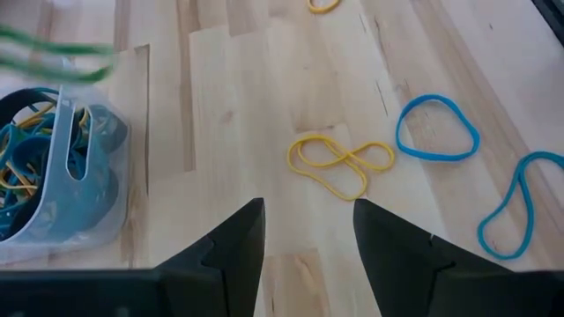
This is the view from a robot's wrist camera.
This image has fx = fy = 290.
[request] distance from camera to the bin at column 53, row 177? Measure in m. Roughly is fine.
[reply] 0.17 metres, roughly.
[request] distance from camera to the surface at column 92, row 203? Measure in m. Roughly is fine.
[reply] 0.21 metres, roughly.
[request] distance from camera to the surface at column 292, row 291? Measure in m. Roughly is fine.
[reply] 0.20 metres, roughly.
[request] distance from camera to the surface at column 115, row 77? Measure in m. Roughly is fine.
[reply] 0.29 metres, roughly.
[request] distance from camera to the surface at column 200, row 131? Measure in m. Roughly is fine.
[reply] 0.25 metres, roughly.
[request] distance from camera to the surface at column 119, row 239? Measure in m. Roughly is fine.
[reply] 0.23 metres, roughly.
